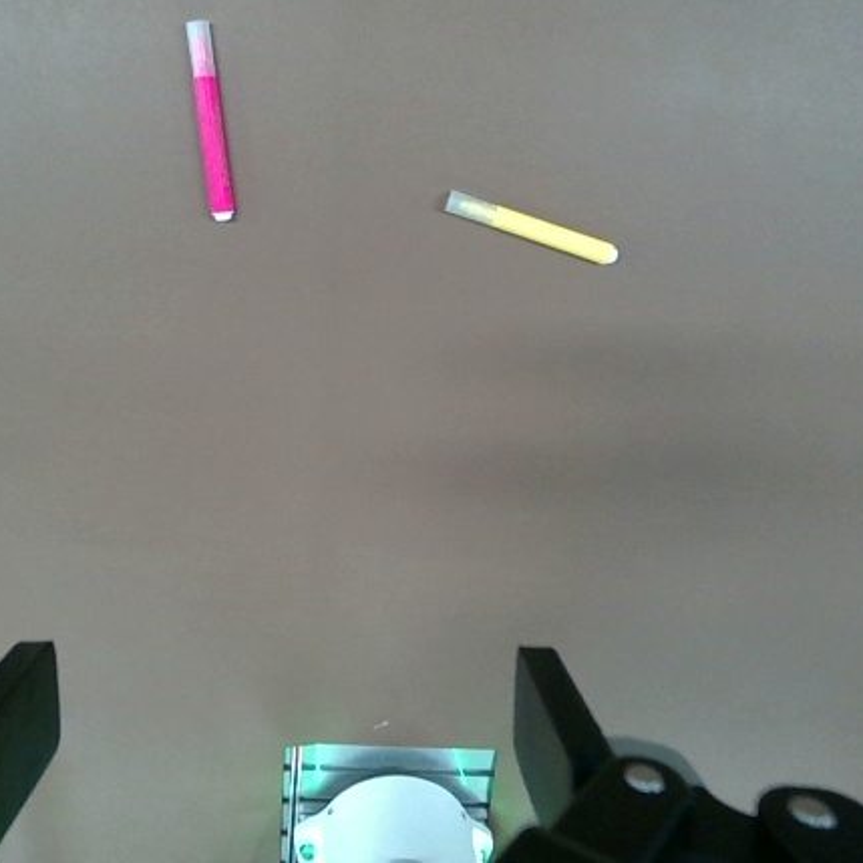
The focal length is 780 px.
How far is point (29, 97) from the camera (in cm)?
53.8
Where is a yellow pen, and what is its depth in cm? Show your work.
Pixel: (532, 230)
Opposite edges: (446, 199), (615, 257)
Apparent size = sqrt((615 - 446)**2 + (257 - 199)**2) = 179 px
Physical size ~ 13.3 cm
Depth = focal length * physical size / apparent size = 780 * 13.3 / 179 = 58.0 cm
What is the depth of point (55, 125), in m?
0.545
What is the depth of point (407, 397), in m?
0.610
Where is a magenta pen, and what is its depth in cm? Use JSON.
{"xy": [212, 119], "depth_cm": 53.7}
